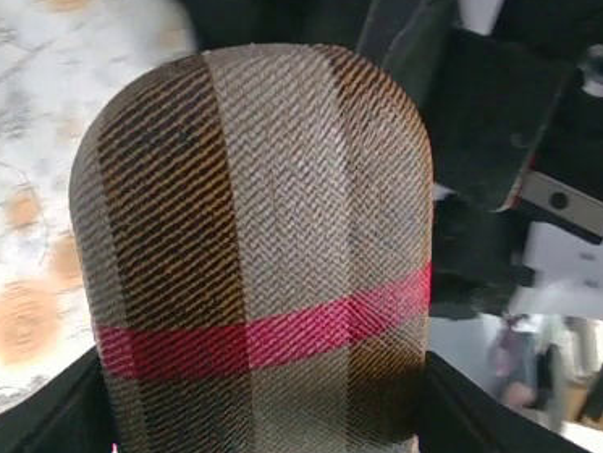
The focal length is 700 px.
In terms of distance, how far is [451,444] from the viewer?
0.361 feet

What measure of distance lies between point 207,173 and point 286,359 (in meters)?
0.033

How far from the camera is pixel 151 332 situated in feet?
0.346

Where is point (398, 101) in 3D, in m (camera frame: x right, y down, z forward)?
(0.015, -0.019, 0.110)

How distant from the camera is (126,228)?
0.100m

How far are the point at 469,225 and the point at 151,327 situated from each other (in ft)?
1.311

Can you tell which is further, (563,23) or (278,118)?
(563,23)

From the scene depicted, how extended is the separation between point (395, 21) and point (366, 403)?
4.51 inches

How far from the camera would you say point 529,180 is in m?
0.228

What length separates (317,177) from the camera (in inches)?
4.07

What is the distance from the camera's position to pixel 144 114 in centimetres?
9.8

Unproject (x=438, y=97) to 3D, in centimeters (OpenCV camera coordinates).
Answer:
(4.4, -4.1, 22.6)

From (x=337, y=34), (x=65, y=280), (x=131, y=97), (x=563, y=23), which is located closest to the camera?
(x=131, y=97)

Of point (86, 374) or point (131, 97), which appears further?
point (86, 374)

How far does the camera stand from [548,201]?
8.89 inches

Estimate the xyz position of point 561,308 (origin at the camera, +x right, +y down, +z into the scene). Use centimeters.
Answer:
(17.4, 5.5, 46.8)

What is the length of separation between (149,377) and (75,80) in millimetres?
266

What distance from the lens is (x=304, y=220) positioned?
104mm

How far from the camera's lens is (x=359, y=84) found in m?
0.106

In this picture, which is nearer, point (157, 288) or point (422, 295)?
point (157, 288)

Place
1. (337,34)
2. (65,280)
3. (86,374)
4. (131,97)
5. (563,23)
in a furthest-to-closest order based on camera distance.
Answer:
(337,34) > (65,280) > (563,23) > (86,374) > (131,97)

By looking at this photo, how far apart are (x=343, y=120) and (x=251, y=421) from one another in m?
0.050

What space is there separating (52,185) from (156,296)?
0.819 feet
